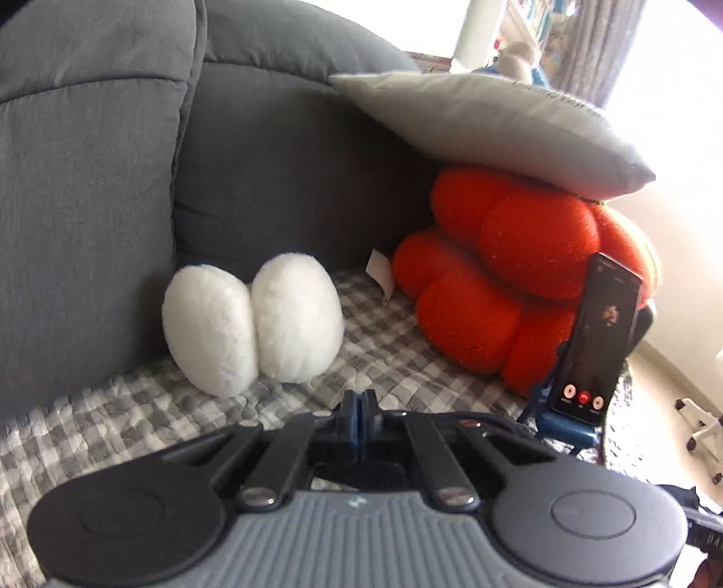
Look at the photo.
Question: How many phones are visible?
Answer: There is one phone visible.

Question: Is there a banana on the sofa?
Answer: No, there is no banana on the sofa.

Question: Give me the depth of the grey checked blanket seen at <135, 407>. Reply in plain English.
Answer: I'd estimate 0.236 m.

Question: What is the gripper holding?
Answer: Nothing

